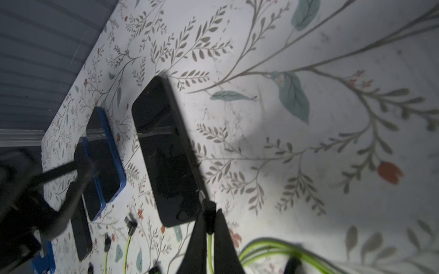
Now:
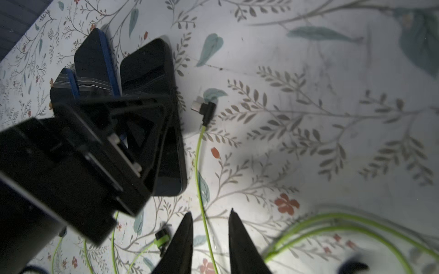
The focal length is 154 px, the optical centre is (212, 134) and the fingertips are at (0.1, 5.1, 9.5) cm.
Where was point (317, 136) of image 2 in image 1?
[242, 177]
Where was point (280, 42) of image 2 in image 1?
[207, 104]
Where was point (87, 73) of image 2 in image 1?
[95, 137]
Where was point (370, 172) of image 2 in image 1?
[282, 205]
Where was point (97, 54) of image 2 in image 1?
[99, 125]
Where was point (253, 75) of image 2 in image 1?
[195, 131]
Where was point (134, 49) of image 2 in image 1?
[122, 117]
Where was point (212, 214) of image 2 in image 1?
[182, 252]
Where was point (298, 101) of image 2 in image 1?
[225, 150]
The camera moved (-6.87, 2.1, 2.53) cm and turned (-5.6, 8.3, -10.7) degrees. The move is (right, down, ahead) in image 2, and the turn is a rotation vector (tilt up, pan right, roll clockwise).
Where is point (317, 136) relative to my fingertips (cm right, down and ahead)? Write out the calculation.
Same point in image 1: (242, 177)
Lens distortion: small
Corrected for the turn = (242, 177) rotated by (5.6, -8.3, 10.7) degrees = (212, 163)
Disparity in x = 212 - 317 = -105 px
Pixels from centre = 212 - 212 = 0 px
Depth = (focal length · move right - pixels from centre · move ahead) / disparity = (154 · (-6.87) - 0 · 2.53) / (-105) = (-1057.98 - 0) / (-105) = -1057.98 / (-105) = 10.1 cm
Right of the camera = (x - centre x) · depth / focal length = (317 - 212) · 10.1 / 154 = 6.9 cm
Down from the camera = (y - centre y) · depth / focal length = (136 - 134) · 10.1 / 154 = 0.1 cm
From the fingertips = (right, down, depth) - fingertips = (6.9, 0.1, 10.1) - (0.1, 5.1, 9.5) = (6.8, -5.0, 0.6) cm
Between the fingers? no
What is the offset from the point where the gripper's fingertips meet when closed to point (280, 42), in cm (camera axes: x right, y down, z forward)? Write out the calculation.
Same point in image 1: (207, 104)
Lens distortion: small
Corrected for the turn = (207, 104) rotated by (5.6, -8.3, 10.7) degrees = (191, 85)
Disparity in x = 191 - 280 = -89 px
Pixels from centre = 191 - 212 = -21 px
Depth = (focal length · move right - pixels from centre · move ahead) / disparity = (154 · (-6.87) - (-21) · 2.53) / (-89) = (-1057.98 - (-53.13)) / (-89) = -1004.85 / (-89) = 11.3 cm
Right of the camera ≈ 5.0 cm
Down from the camera ≈ -6.3 cm
From the fingertips = (right, down, depth) - fingertips = (5.0, -6.3, 11.3) - (0.1, 5.1, 9.5) = (4.9, -11.4, 1.8) cm
Between the fingers? no
